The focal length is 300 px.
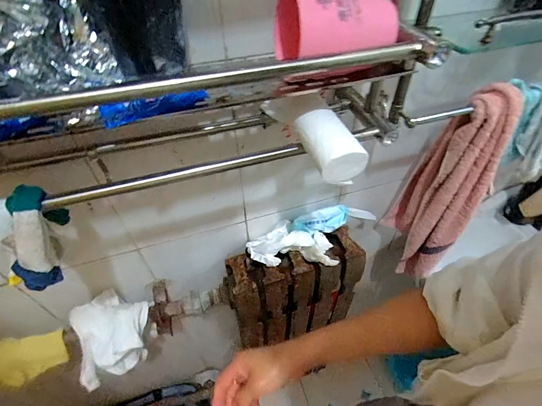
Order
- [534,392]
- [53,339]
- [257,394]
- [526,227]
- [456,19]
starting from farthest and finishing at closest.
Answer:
1. [526,227]
2. [53,339]
3. [456,19]
4. [257,394]
5. [534,392]

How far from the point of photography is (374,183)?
0.648 m

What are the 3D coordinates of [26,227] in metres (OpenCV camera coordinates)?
(-0.231, 0.023, 0.284)

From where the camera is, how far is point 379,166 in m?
0.608

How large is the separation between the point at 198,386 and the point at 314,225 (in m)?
0.830

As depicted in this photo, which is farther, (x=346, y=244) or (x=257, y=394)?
(x=346, y=244)

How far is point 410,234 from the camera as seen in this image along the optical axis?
616 mm

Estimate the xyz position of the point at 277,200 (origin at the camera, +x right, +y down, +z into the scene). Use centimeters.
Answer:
(1.2, -0.5, 58.3)

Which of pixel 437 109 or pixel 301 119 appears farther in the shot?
pixel 437 109

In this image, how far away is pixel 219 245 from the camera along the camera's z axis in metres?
0.655

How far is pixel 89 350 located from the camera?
0.497 meters

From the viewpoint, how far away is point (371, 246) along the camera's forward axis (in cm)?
81.7

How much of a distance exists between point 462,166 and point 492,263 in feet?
0.750

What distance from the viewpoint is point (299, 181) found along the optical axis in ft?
1.893

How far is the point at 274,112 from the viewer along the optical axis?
0.377 meters

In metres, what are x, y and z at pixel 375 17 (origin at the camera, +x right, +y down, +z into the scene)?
(0.094, -0.168, 0.271)

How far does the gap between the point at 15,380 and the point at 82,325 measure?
0.138 meters

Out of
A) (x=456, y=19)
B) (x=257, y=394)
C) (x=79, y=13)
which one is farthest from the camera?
(x=456, y=19)

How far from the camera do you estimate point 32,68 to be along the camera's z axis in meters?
0.265

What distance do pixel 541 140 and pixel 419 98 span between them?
0.196 m

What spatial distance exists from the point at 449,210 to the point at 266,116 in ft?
1.277

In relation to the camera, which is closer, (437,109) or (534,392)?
(534,392)

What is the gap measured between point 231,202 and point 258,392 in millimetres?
298
